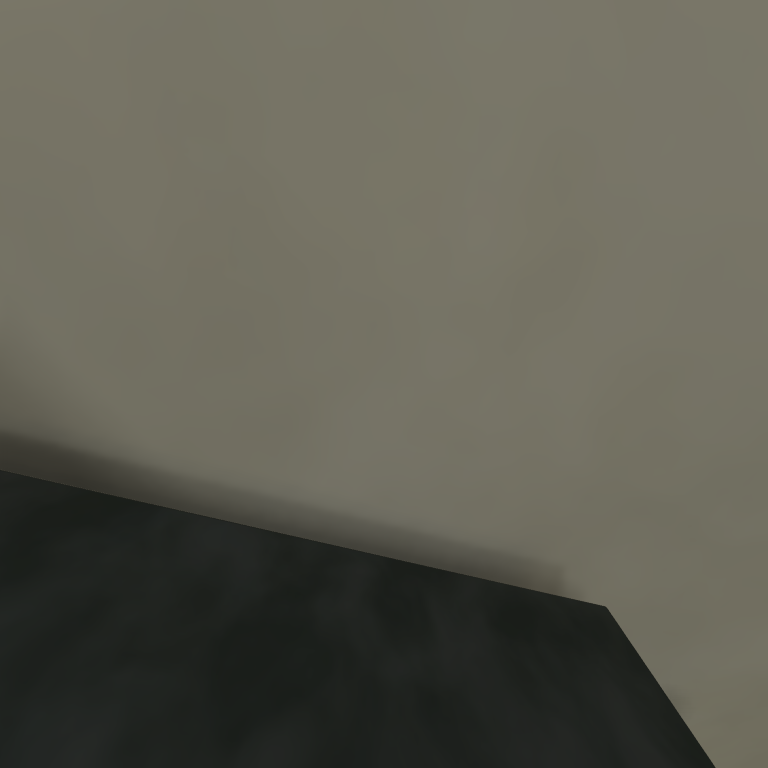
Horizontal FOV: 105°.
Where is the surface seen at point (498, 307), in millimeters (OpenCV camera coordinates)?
(71, -47, 183)

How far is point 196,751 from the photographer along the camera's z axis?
0.318ft

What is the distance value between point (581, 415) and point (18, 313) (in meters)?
0.369

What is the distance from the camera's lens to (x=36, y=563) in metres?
0.127

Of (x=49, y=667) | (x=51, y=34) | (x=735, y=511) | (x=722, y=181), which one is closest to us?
(x=49, y=667)

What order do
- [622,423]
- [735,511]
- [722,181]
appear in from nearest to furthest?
1. [722,181]
2. [622,423]
3. [735,511]

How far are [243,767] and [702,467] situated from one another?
329mm

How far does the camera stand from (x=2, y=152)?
15.0 centimetres

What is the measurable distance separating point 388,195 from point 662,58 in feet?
0.470

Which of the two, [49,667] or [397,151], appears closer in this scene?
[49,667]

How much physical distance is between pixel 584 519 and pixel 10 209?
43.2 centimetres

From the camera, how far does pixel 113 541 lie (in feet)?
0.474

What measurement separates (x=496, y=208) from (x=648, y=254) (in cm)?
9.6

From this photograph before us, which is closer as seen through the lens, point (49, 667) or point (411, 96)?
point (49, 667)

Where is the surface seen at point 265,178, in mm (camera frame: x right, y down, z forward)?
(-63, -109, 156)

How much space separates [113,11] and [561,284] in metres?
0.256

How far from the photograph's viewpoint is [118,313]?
17.9cm

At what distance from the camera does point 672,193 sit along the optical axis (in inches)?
6.40

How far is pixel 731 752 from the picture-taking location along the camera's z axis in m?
0.406

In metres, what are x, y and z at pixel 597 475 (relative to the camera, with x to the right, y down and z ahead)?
(0.167, 0.072, 0.231)

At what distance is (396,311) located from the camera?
182 mm

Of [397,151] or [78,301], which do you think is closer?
[397,151]

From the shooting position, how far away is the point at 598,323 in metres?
0.188
